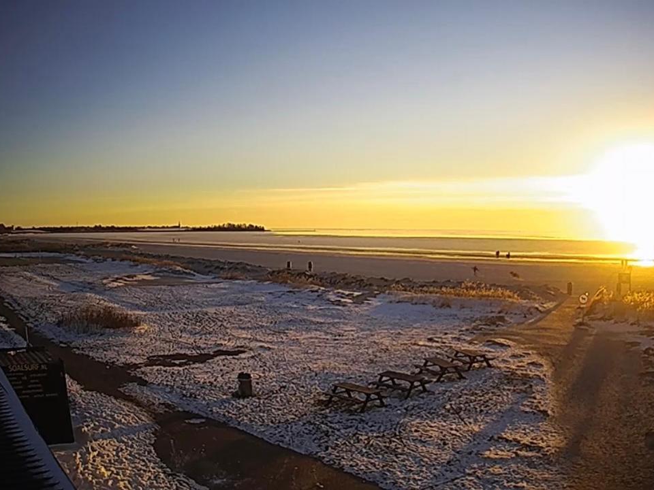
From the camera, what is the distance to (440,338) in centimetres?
1838

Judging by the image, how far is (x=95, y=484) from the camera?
8.26 m

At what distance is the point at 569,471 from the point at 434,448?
1.96m

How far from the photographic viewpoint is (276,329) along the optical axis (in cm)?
2050

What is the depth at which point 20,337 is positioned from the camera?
1888 cm

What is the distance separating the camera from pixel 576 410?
36.4 ft

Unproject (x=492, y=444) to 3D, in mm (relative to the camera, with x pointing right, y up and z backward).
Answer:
(2545, -3070, -9490)

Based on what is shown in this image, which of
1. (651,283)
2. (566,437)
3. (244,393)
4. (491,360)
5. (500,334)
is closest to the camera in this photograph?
(566,437)

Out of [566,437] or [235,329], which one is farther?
[235,329]

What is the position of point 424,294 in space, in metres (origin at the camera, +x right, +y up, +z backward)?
(4.33, -2.19, -27.35)

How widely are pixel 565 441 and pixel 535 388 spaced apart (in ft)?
10.1

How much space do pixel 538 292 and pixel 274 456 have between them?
25.7 meters

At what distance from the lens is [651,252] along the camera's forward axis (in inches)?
3046

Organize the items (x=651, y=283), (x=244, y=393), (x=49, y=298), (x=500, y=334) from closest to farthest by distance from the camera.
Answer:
(x=244, y=393), (x=500, y=334), (x=49, y=298), (x=651, y=283)

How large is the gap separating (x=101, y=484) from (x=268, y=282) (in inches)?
979

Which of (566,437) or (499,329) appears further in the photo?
(499,329)

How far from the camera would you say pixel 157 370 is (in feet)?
49.0

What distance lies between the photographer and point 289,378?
1405 cm

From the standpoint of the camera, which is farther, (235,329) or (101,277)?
(101,277)

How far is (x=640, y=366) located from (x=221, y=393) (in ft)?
31.1

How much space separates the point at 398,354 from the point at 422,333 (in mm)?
3189

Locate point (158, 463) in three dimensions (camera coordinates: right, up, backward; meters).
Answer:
(-2.44, -3.16, -9.04)

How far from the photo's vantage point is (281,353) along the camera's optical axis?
16726 millimetres
